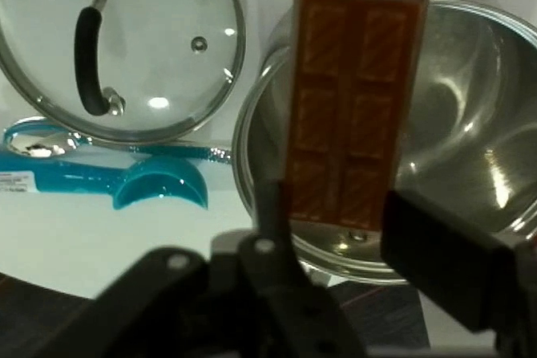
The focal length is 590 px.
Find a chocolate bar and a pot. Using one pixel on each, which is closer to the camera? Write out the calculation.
Chocolate bar: at (351, 97), depth ≈ 16.2 cm
Pot: at (519, 80), depth ≈ 34.9 cm
Depths: 16.2 < 34.9
Closer to the camera: chocolate bar
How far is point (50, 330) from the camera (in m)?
1.726
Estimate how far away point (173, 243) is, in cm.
48.8
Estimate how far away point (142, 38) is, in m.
0.387
